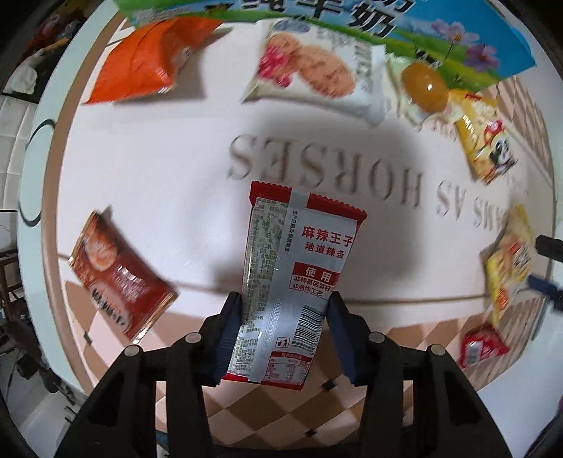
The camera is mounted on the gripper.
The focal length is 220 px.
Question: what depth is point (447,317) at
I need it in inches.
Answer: 5.4

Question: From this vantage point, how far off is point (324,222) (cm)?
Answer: 9.9

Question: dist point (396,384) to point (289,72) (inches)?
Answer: 6.1

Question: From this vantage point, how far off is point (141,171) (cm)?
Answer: 10.5

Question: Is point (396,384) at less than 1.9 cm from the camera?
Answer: No.

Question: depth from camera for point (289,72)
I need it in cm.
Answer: 10.1

